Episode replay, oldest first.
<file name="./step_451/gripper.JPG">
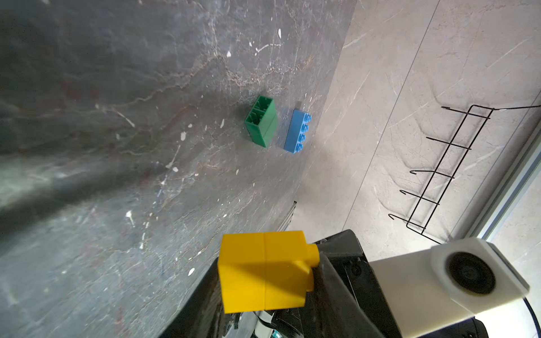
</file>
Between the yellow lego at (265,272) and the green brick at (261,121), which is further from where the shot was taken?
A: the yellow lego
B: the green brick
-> B
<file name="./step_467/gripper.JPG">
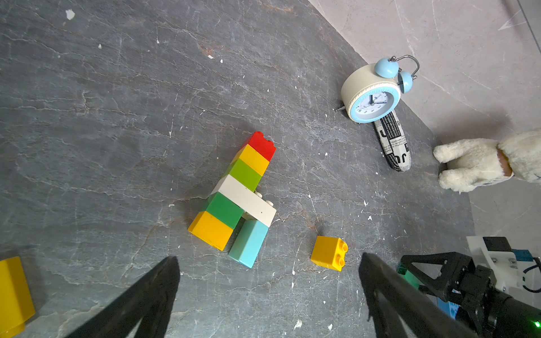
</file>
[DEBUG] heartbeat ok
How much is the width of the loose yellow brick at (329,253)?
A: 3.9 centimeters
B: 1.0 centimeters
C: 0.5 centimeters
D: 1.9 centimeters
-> A
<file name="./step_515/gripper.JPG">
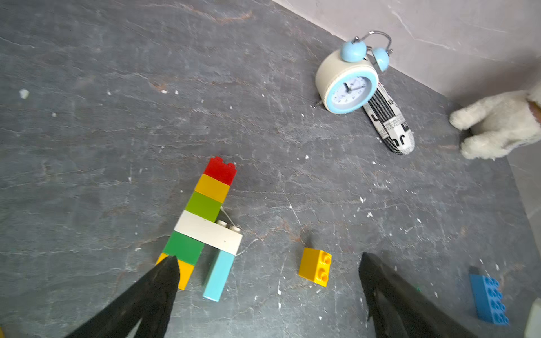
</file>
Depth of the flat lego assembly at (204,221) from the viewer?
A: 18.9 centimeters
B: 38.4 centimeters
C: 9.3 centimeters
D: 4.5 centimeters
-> A
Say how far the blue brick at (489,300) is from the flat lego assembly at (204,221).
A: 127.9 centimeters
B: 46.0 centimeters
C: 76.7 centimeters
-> B
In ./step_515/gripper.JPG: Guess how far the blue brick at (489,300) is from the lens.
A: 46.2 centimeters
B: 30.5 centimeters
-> B
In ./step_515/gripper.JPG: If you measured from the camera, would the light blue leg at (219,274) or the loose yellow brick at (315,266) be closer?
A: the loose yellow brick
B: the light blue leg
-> B
